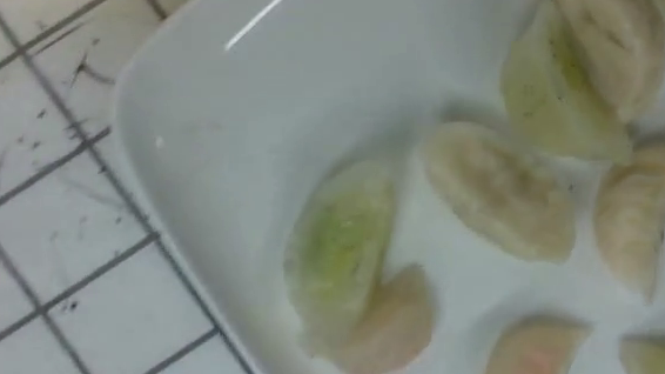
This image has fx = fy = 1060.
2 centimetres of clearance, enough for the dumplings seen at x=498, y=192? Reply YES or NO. NO
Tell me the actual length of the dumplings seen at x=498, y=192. Measured end to end, the dumplings seen at x=498, y=192 are approximately 5.8 centimetres.
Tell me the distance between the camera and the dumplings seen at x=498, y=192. The camera sees the dumplings seen at x=498, y=192 at a depth of 34.6 centimetres.
